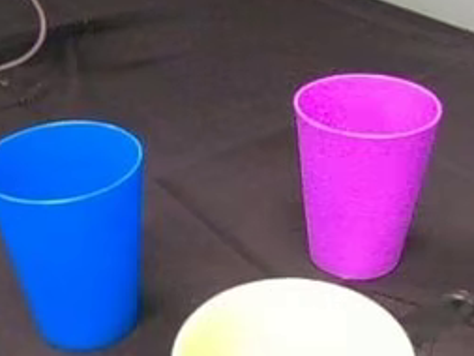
width check, the blue cup located at column 62, row 184 vs 2 cm: is it wider
Yep
Measure the width of the purple cup located at column 358, row 227 from the image.
~5.3 cm
